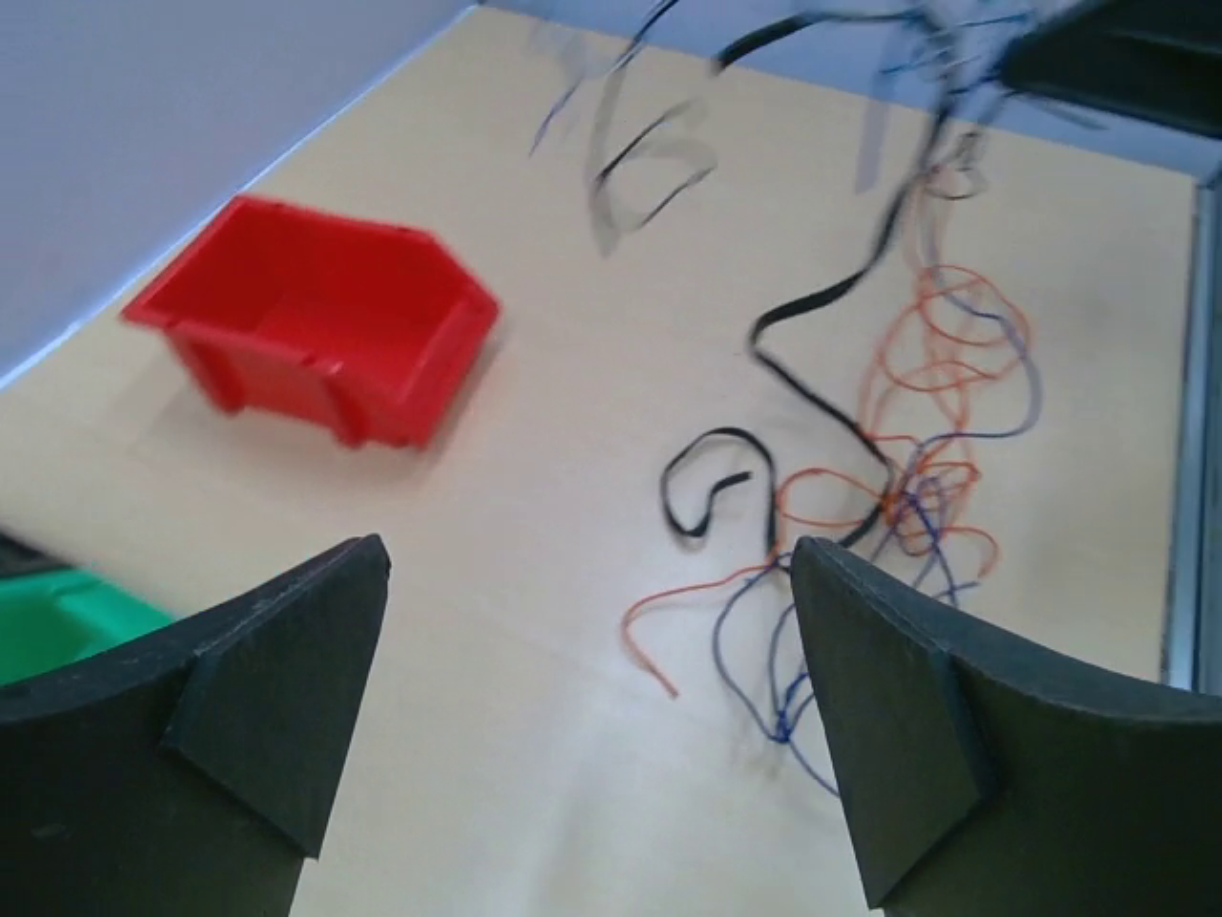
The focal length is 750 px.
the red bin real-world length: 7 inches.
